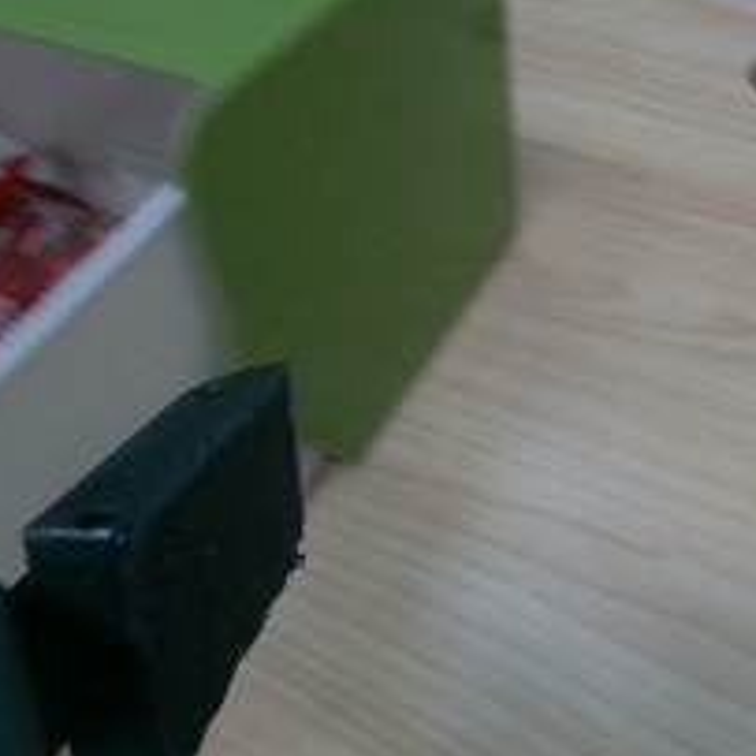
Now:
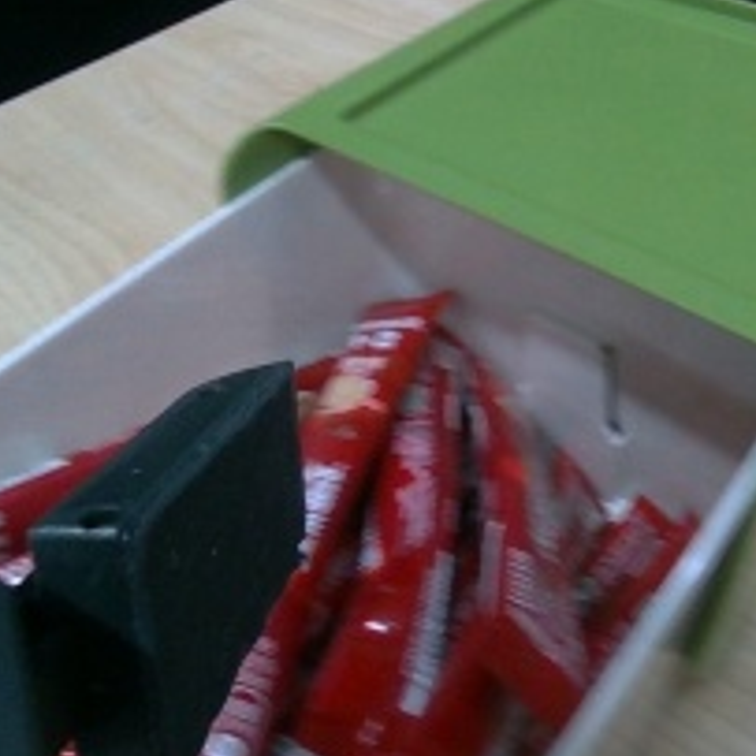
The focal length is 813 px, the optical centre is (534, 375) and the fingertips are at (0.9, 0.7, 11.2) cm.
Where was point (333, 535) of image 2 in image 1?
out of view
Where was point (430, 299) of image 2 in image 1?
[20, 156]
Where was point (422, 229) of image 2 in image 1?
[5, 85]
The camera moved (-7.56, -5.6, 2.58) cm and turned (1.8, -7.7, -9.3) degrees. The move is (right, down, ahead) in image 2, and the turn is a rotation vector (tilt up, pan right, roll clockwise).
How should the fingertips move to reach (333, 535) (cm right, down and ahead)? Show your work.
Same point in image 1: out of view, so can't triangulate
Depth ≈ 16.5 cm
Right of the camera = (x − centre x) × depth / focal length = (333 − 534) × 16.5 / 813 = -4.1 cm
Down from the camera = (y − centre y) × depth / focal length = (535 − 375) × 16.5 / 813 = 3.2 cm
From the fingertips = (right, down, depth) − fingertips = (-4.1, 3.2, 16.5) − (0.9, 0.7, 11.2) = (-5.0, 2.5, 5.3) cm
Would the fingertips close on that exact spot? no
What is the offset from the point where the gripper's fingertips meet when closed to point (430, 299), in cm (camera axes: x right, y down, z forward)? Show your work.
Same point in image 1: (20, 156)
Lens distortion: small
Corrected for the turn = (20, 156) rotated by (-1.8, 7.7, 9.3) degrees = (201, 131)
Shift in x = 201 − 430 = -229 px
Pixels from centre = 201 − 534 = -333 px
Depth = (focal length × move right − pixels from centre × move ahead) / shift = (813 × (-7.56) − (-333) × 2.58) / (-229) = (-6146.28 − (-859.14)) / (-229) = -5287.14 / (-229) = 23.1 cm
Right of the camera = (x − centre x) × depth / focal length = (430 − 534) × 23.1 / 813 = -3.0 cm
Down from the camera = (y − centre y) × depth / focal length = (299 − 375) × 23.1 / 813 = -2.2 cm
From the fingertips = (right, down, depth) − fingertips = (-3.0, -2.2, 23.1) − (0.9, 0.7, 11.2) = (-3.9, -2.9, 11.9) cm
Would the fingertips close on that exact spot? no
